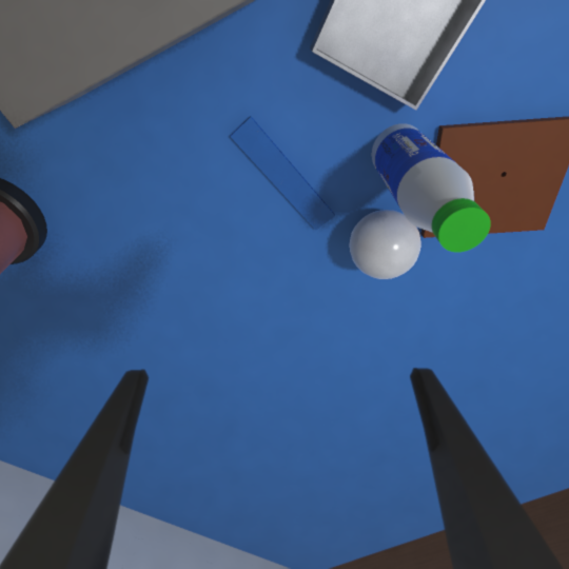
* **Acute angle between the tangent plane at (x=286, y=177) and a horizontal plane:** 0°
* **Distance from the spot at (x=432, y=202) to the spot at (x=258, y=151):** 6.6 inches
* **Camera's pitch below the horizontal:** 54°
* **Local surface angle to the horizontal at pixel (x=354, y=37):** 0°
